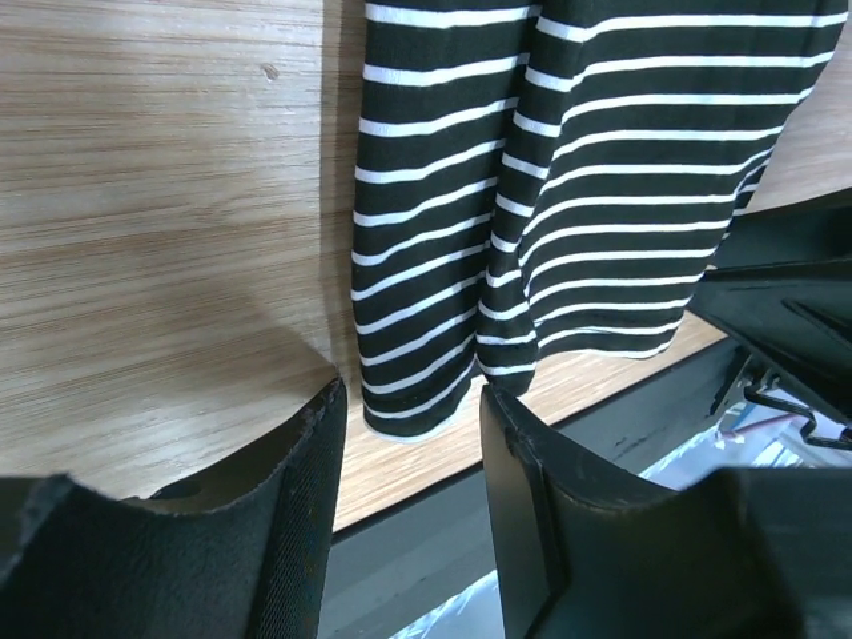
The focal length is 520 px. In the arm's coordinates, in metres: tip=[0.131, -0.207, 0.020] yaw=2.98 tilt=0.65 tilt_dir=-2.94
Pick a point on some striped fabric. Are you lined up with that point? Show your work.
Striped fabric: pixel (599, 109)
Spot straight below the gripper: (415, 386)
Gap right in the picture ≈ 0.059 m
Gap up in the picture ≈ 0.067 m
Picture right, in the arm's axes = (cos(yaw), sin(yaw)) = (cos(2.98), sin(2.98)) = (-0.987, 0.161)
Picture up, in the arm's axes = (-sin(yaw), cos(yaw)) = (-0.161, -0.987)
Move = gap right × picture right + gap up × picture up = 0.059 × (-0.987, 0.161) + 0.067 × (-0.161, -0.987) = (-0.069, -0.057) m
New position = tip + move = (0.131, -0.207) + (-0.069, -0.057) = (0.062, -0.264) m
Length of the move = √((-0.069)² + (-0.057)²) = 0.089 m
Lined up (within 0.02 m)? 0.089 ≥ 0.02, so no
